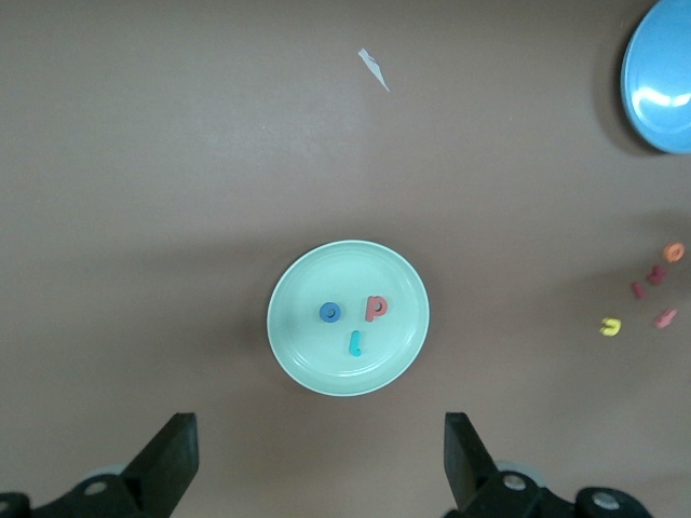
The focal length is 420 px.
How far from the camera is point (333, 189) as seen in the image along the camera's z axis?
49.6 cm

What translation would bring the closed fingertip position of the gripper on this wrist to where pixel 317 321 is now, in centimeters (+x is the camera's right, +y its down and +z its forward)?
(-2.8, 0.9, 35.5)

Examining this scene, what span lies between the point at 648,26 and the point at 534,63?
14.5cm

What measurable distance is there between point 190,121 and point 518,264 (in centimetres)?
44.3

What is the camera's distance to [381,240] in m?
0.519

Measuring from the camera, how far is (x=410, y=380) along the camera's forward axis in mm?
565

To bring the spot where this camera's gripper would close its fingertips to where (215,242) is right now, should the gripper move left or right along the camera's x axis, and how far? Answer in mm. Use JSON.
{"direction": "left", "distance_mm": 144}

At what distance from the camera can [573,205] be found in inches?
21.98

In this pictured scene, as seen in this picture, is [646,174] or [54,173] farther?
[646,174]

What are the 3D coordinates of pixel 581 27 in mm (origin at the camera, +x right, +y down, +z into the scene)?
(286, -291, 511)

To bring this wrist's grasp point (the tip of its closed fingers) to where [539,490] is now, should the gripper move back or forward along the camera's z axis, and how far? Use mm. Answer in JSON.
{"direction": "back", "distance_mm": 62}

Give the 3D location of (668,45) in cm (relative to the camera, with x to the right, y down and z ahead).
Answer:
(40.4, -27.5, 52.6)

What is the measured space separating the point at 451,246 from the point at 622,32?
1.122 feet

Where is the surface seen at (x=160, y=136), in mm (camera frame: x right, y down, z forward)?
(-204, -138, 450)

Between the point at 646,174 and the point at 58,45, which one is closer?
the point at 58,45

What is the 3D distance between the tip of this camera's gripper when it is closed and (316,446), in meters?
0.435

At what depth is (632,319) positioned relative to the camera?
61.3 cm

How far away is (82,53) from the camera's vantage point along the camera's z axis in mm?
422

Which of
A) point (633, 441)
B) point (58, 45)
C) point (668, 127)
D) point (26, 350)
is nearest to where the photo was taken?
point (58, 45)

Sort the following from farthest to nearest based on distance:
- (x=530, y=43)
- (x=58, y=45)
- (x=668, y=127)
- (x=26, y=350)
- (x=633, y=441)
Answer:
(x=633, y=441) → (x=668, y=127) → (x=530, y=43) → (x=26, y=350) → (x=58, y=45)

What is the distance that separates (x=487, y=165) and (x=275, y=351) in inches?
13.64

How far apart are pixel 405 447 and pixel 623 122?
0.528m

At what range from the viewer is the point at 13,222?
441mm

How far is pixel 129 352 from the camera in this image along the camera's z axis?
0.489 meters

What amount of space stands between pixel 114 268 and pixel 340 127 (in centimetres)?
30.1

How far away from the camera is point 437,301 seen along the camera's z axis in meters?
0.549

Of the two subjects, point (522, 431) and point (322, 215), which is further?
point (522, 431)
